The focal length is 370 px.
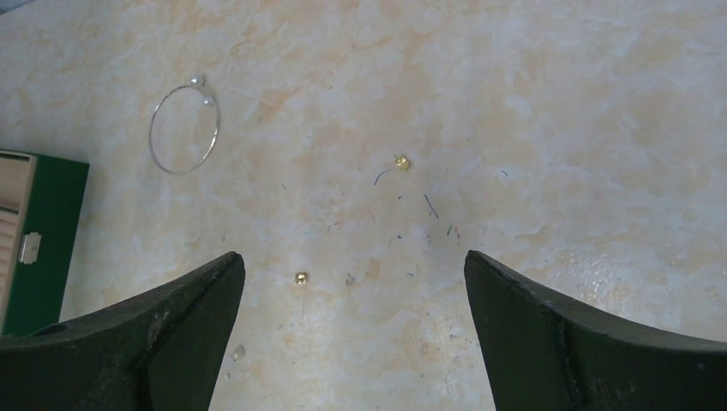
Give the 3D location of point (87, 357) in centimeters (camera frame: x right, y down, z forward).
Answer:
(-4.8, 2.6, 6.4)

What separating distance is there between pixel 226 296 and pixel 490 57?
29.5 centimetres

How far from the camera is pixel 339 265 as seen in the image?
35.0 centimetres

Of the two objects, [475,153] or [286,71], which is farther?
[286,71]

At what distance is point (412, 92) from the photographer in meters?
0.34

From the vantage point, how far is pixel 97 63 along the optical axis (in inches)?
20.34

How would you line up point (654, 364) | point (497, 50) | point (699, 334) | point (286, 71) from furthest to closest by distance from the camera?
point (286, 71), point (497, 50), point (699, 334), point (654, 364)

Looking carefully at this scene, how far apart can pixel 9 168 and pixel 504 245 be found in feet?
1.96

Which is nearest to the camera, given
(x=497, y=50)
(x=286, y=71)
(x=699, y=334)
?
(x=699, y=334)

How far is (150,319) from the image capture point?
8.3 cm

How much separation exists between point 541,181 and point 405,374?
197 mm

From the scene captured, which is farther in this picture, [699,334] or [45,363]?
[699,334]

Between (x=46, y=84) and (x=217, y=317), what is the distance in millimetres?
655

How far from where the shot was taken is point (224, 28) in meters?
0.44

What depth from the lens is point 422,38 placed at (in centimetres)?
34.5

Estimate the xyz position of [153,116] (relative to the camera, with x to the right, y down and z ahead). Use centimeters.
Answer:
(-26.6, -11.6, 46.4)

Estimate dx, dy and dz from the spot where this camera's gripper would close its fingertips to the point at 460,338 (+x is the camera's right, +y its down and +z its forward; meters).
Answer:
(0.084, 0.087, 0.155)

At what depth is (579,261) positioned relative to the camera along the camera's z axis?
0.28m

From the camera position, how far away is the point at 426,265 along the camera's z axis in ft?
1.05

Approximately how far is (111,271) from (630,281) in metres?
0.55

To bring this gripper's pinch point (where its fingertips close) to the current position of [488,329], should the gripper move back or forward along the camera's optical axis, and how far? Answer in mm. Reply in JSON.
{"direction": "back", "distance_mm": 27}

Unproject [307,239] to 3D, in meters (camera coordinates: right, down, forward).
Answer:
(-0.056, 0.031, 0.366)

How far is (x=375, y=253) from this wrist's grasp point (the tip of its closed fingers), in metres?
0.19

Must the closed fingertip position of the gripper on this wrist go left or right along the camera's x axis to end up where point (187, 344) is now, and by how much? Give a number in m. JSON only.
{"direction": "left", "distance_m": 0.044}

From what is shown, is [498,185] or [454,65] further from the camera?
[454,65]

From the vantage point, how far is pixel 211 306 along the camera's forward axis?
0.378ft

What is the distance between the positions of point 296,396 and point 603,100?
1.213 ft
